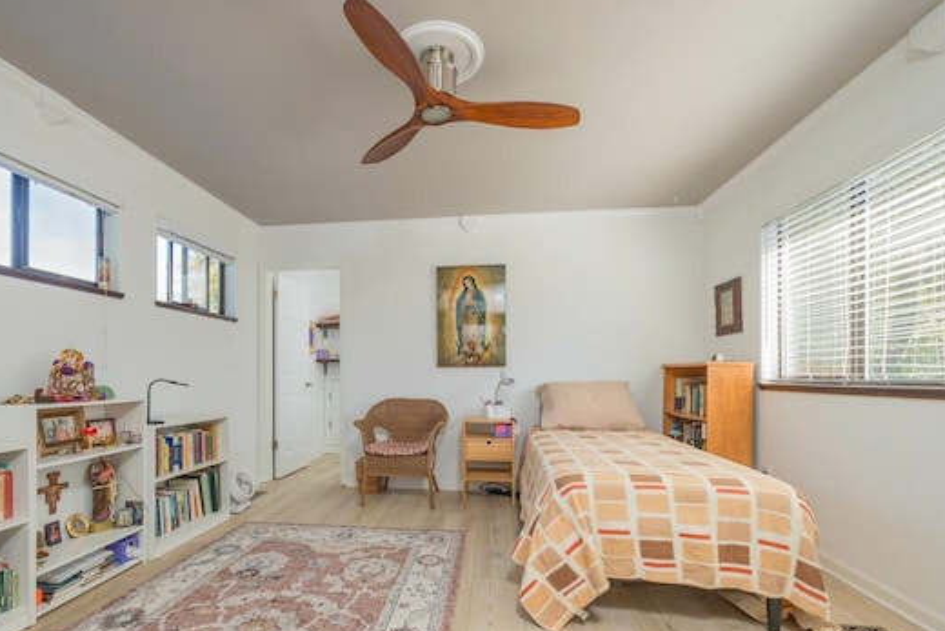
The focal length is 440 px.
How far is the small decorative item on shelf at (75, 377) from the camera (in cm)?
215.0
